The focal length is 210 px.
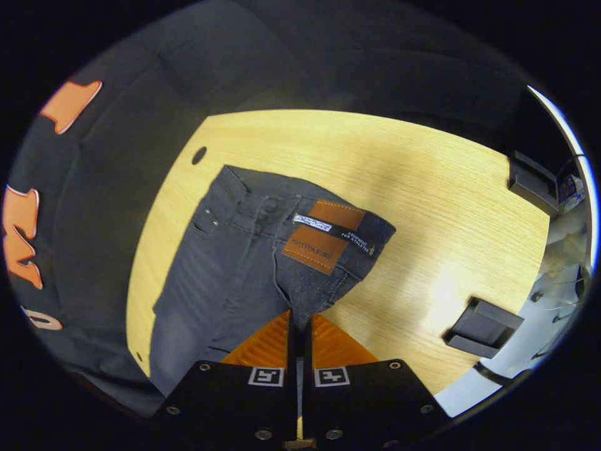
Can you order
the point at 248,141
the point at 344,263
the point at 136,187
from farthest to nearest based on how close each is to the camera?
1. the point at 136,187
2. the point at 248,141
3. the point at 344,263

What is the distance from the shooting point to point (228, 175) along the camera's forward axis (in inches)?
12.83

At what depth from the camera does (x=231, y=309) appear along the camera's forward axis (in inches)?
8.91

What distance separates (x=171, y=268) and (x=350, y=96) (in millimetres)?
844

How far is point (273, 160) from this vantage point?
29.5 centimetres

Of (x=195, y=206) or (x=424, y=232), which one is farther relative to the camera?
(x=195, y=206)

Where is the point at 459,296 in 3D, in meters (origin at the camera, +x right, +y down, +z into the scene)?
(0.157, 0.078, 0.139)

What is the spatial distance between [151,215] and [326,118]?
20.64 inches

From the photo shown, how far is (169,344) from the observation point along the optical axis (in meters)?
0.272

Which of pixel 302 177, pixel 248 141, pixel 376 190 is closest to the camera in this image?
pixel 376 190

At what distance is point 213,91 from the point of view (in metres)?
0.434

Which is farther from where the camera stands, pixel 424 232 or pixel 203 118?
pixel 203 118

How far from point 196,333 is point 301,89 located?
856mm

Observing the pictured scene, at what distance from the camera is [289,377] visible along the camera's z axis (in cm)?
6.0

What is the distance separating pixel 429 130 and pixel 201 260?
0.399m

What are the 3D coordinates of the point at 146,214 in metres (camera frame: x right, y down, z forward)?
(-0.475, -0.042, 0.484)

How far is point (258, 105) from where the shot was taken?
1.961 feet

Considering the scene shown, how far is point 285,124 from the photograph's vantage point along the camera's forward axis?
315 mm

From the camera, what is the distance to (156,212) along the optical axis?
1.459 feet

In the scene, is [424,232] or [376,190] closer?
[424,232]

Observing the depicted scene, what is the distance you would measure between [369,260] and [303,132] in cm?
24.4

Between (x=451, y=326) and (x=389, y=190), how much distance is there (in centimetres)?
18.0

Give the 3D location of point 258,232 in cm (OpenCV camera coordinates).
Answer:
(-5.2, 0.9, 24.6)
